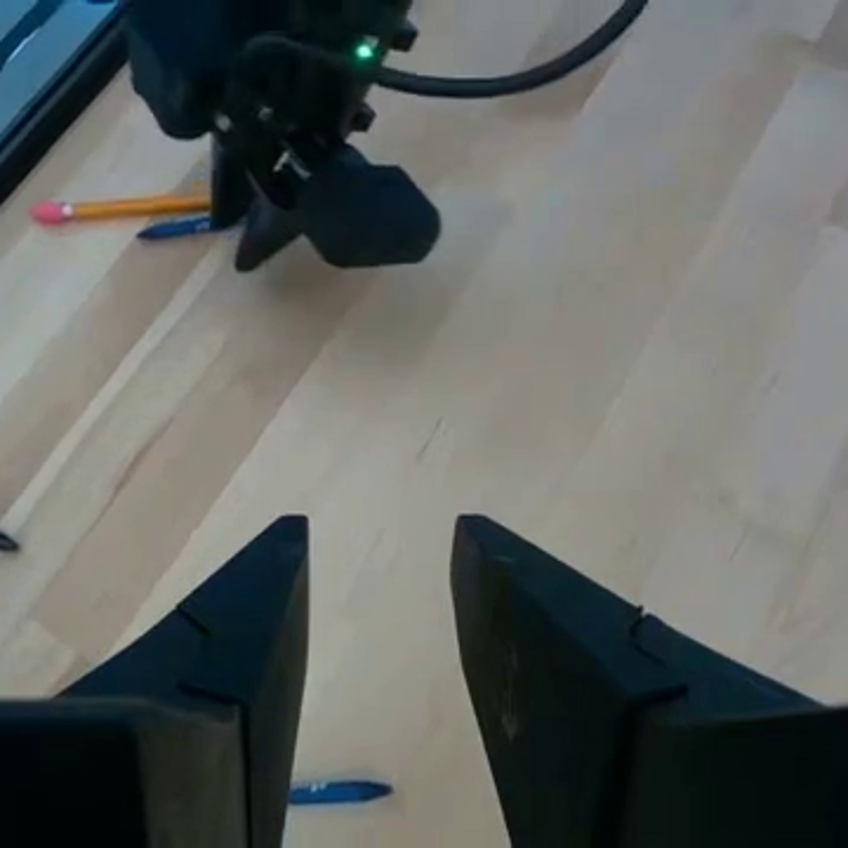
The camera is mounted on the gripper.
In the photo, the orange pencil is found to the left of the gripper.
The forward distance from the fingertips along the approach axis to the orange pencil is 39.2 cm.
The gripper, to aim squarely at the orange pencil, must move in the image up.
